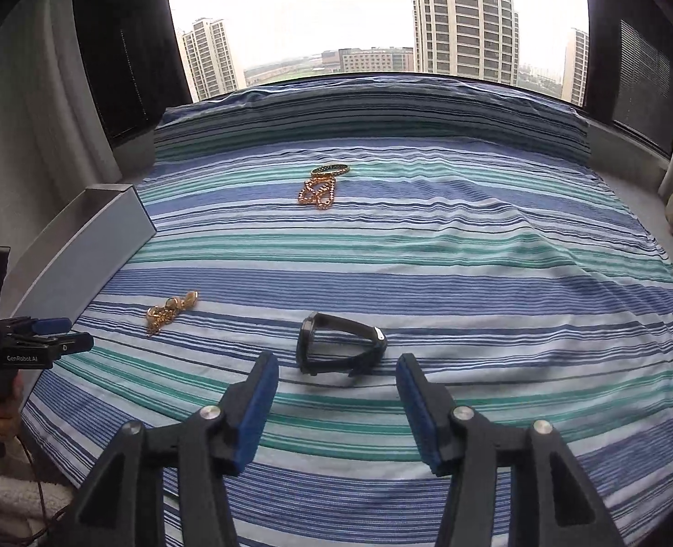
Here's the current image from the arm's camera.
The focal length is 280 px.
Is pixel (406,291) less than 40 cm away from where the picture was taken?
Yes
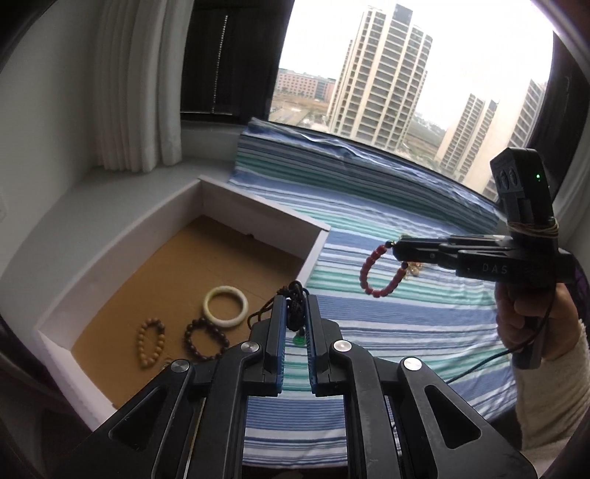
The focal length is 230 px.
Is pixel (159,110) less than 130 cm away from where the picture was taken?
Yes
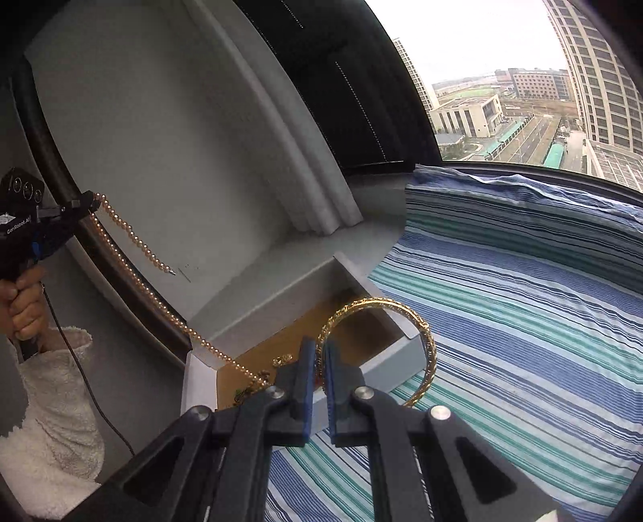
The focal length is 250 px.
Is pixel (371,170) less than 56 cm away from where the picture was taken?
No
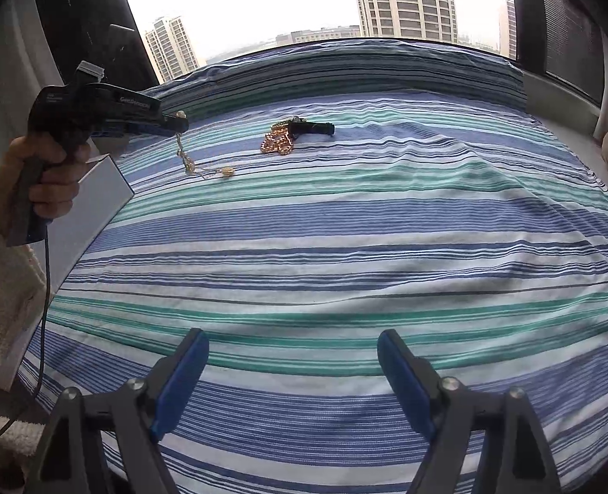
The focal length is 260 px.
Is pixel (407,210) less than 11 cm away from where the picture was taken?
No
